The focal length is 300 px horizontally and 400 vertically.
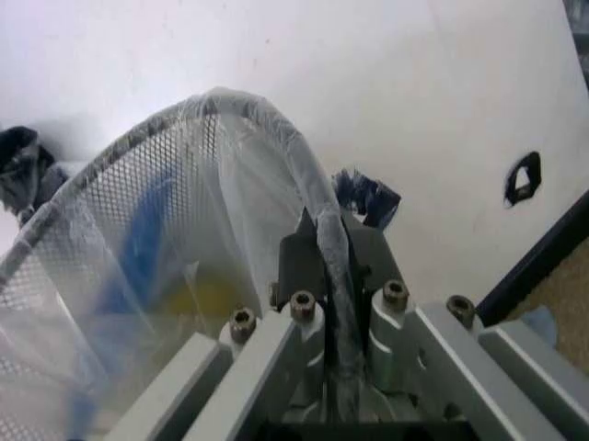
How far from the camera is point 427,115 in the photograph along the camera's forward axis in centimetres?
35.7

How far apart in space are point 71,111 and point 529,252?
0.62 metres

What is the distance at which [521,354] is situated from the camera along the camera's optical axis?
0.07 metres

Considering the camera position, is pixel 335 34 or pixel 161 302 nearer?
pixel 161 302

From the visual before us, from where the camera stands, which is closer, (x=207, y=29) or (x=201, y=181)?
(x=201, y=181)

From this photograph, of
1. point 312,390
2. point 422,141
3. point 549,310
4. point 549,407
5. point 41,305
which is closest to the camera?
point 549,407

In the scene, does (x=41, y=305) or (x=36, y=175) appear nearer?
(x=41, y=305)

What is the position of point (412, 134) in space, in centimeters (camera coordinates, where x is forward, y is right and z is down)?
(36.1, 14.8, -8.0)

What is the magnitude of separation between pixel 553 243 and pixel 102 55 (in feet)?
2.05

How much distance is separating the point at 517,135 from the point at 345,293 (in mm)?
417

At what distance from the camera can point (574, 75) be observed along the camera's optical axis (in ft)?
1.24

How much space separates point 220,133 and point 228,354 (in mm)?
107

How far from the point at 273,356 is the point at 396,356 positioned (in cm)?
4.0

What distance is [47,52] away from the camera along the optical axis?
273 mm

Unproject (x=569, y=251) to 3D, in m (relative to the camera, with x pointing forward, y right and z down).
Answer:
(0.457, 0.434, 0.035)

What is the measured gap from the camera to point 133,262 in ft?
0.68

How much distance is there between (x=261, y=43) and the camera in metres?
0.30

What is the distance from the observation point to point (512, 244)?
0.45 metres

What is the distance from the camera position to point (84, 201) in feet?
0.61

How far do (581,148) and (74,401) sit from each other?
2.028 feet

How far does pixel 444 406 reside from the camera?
0.07 metres

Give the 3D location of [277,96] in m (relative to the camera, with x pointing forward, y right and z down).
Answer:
(0.320, -0.015, -0.102)

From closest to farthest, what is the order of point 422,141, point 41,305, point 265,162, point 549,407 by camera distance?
point 549,407 < point 265,162 < point 41,305 < point 422,141
